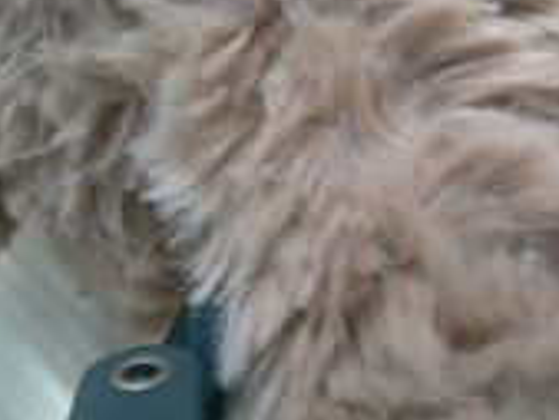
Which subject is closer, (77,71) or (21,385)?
(77,71)

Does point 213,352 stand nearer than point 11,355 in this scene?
Yes

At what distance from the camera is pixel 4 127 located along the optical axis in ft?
0.319

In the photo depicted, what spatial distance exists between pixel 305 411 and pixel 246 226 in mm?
19

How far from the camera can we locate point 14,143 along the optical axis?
0.319 feet

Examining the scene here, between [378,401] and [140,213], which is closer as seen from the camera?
[378,401]

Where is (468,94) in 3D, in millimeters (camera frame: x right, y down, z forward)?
(19, -11, 70)

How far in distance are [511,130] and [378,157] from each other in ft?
0.043

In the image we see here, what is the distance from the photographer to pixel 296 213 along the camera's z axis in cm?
7.0

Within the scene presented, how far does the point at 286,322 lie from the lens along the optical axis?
0.068 meters

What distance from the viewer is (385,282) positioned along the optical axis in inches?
2.56

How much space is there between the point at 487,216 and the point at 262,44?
3.0cm

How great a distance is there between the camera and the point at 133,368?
0.079m

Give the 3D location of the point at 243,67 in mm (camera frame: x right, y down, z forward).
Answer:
(-4, -15, 77)

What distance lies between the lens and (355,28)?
0.239 feet

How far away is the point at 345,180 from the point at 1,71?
5.1 cm

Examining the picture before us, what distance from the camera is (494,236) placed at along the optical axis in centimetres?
6.4

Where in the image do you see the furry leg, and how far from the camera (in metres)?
(468, 229), 0.065 metres
